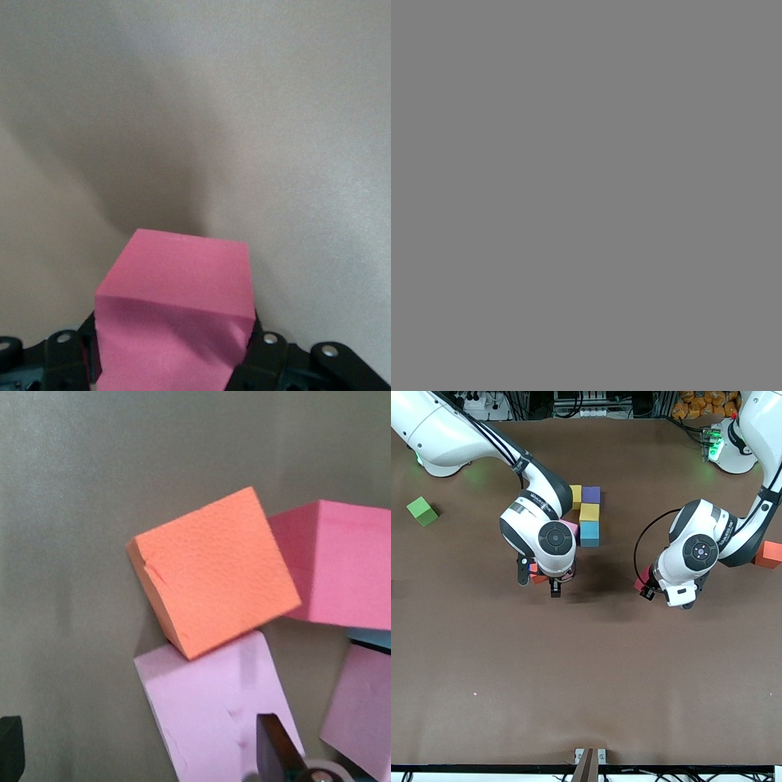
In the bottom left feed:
1. Please report the left/right offset of the deeper pink block at (358,562) from the gripper. I need it in cm.
Right by 10 centimetres.
2. I need to know whether the orange block at (216,568) is less than 10 centimetres from the hand's fingertips.
Yes.
3. By how much should the gripper move forward to bring its tips level with the deeper pink block at (358,562) in cm?
3 centimetres.
